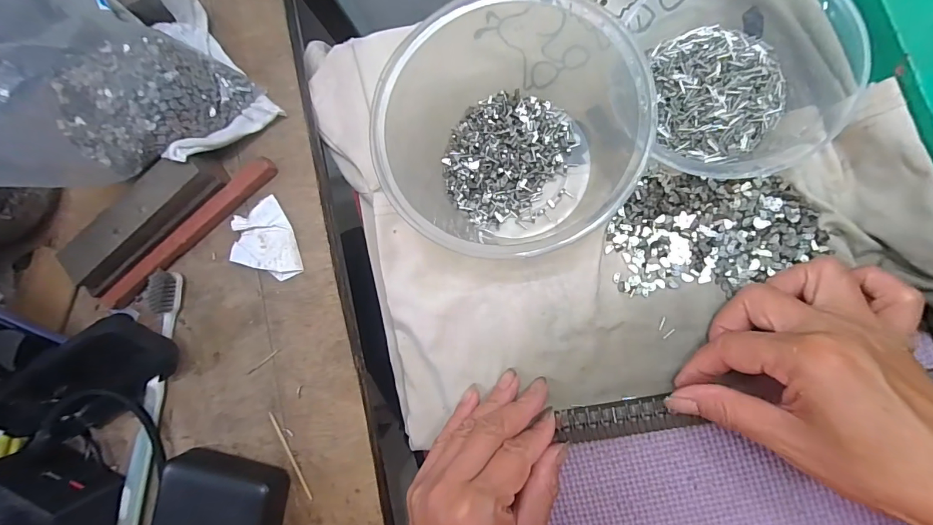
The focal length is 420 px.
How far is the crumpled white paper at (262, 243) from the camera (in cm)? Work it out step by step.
Endpoints: (272, 194), (272, 275)
Physical span ≈ 5.3 cm
Apparent span = 275 - 194 = 81 px
Distance = focal length × physical span / apparent span = 420 × 5.3 / 81 = 27.5 cm
